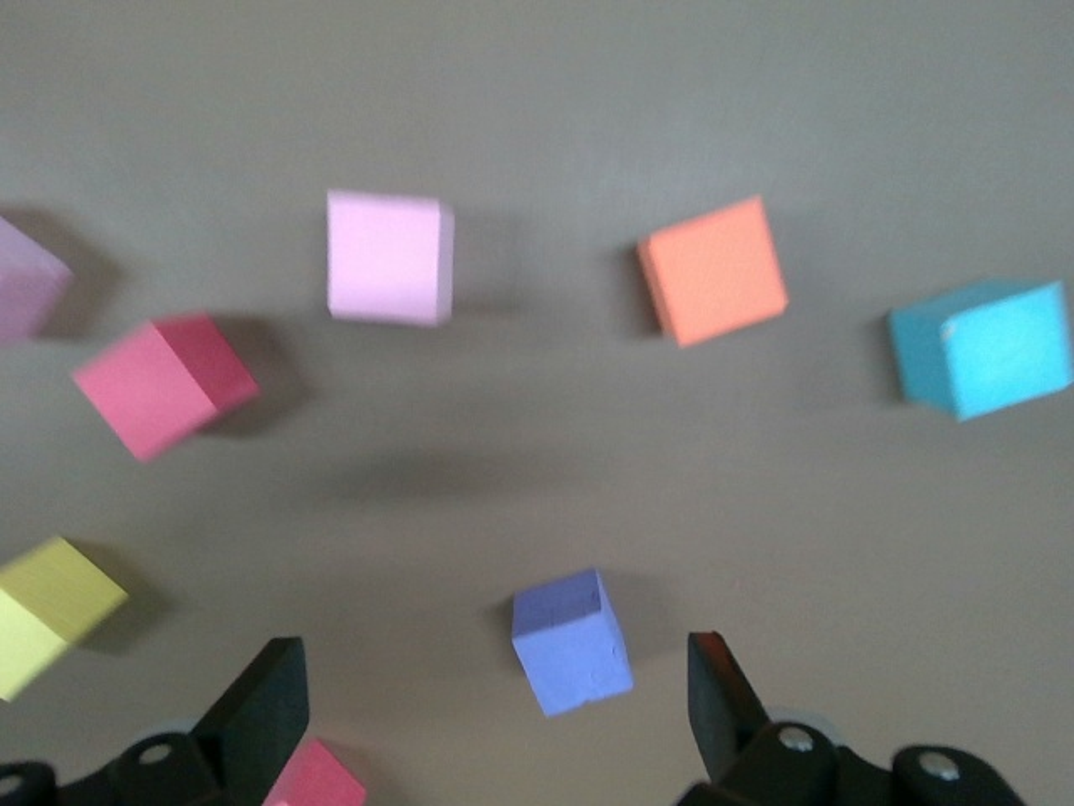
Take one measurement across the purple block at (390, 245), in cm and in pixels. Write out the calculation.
Real span ≈ 6.5 cm
Opposite edges: (390, 197), (390, 321)
Apparent span = 321 − 197 = 124 px
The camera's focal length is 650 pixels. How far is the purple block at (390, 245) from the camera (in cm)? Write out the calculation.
Depth = focal length × real span / apparent span = 650 × 6.5 / 124 = 34.1 cm
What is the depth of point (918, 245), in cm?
39.4
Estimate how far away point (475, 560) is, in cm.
44.7
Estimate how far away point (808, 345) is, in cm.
40.9
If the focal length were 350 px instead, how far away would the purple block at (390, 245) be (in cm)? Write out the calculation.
Depth = focal length × real span / apparent span = 350 × 6.5 / 124 = 18.3 cm
